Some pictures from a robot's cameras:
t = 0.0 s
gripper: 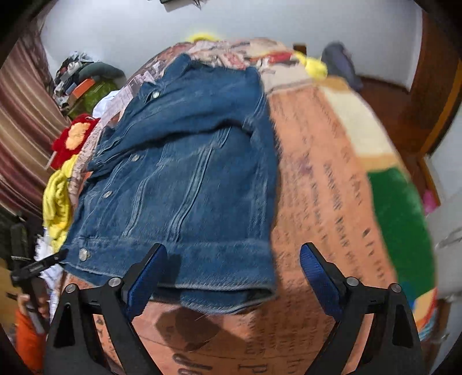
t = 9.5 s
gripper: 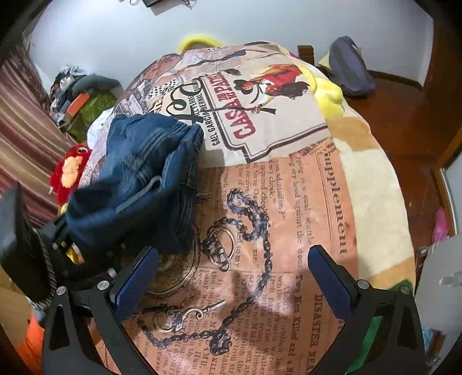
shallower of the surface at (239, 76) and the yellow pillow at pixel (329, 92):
yellow pillow at pixel (329, 92)
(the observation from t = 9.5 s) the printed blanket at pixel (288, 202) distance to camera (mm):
222
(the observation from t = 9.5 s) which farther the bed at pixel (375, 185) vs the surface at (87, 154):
surface at (87, 154)
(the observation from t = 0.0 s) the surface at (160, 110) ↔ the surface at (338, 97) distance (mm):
362
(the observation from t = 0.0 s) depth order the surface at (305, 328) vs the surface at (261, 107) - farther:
surface at (261, 107)
